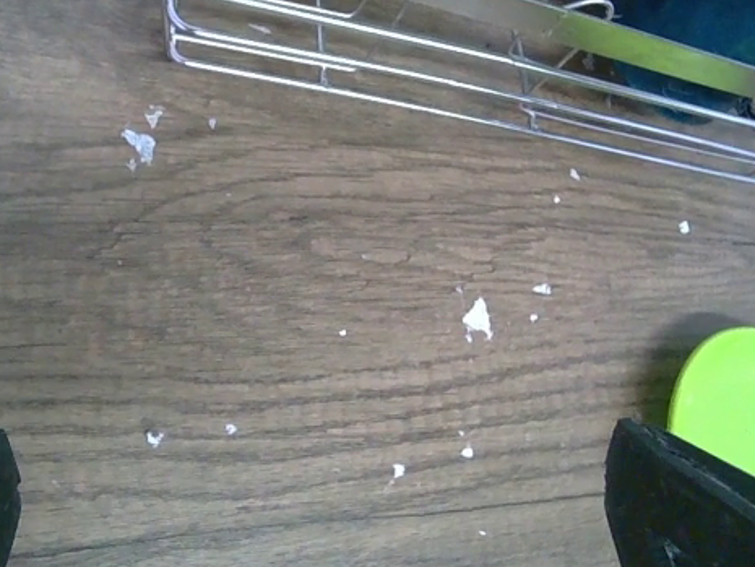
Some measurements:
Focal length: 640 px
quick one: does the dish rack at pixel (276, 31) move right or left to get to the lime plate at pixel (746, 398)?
right
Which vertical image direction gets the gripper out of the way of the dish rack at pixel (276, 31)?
down
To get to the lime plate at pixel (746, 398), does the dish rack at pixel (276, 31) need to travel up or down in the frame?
down
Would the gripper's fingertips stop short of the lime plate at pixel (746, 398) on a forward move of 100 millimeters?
yes
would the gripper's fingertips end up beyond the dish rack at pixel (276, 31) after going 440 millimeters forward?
yes
